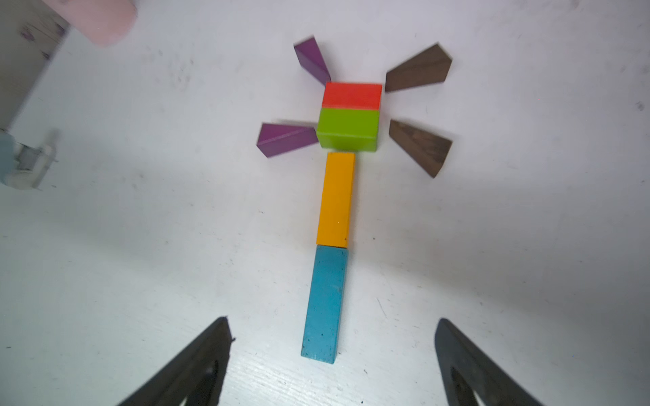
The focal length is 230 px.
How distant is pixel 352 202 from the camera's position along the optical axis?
238mm

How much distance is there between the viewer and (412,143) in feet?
0.721

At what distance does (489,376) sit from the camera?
65 millimetres

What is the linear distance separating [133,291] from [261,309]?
15.5 cm

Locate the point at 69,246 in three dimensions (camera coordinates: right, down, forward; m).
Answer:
(-0.326, 0.053, 0.287)

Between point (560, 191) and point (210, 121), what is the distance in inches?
15.25

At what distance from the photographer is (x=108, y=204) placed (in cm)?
29.3

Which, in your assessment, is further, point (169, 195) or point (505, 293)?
point (169, 195)

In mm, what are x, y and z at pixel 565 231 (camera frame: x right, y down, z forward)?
(206, 24, 197)

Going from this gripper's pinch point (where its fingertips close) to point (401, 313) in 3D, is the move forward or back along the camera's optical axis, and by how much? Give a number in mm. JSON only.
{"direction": "forward", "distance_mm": 109}

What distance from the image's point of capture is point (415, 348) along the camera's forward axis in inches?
7.68

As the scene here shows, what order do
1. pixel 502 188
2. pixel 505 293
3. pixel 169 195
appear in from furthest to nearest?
pixel 169 195
pixel 502 188
pixel 505 293

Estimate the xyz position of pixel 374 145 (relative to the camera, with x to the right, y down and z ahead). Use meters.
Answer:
(0.048, -0.054, 0.236)

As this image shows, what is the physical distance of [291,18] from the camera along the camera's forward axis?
0.323 meters

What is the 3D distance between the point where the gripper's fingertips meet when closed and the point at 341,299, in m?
0.116

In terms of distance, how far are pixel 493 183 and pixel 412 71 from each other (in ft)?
0.435

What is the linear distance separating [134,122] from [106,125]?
49mm

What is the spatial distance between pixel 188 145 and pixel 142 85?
0.142 metres

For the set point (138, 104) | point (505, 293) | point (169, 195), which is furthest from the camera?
point (138, 104)

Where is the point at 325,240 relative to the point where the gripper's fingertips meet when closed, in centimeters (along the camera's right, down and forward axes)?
(-0.3, -1.6, 12.4)

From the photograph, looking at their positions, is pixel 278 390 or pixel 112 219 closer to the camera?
pixel 278 390

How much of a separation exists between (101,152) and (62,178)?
6.6cm

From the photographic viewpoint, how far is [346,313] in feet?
0.697

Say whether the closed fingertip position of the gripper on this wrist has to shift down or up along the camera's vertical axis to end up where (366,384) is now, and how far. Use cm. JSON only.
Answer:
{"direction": "down", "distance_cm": 9.5}

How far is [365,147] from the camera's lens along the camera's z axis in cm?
24.2

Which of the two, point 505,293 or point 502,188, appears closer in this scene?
point 505,293

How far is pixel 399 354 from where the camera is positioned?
196mm
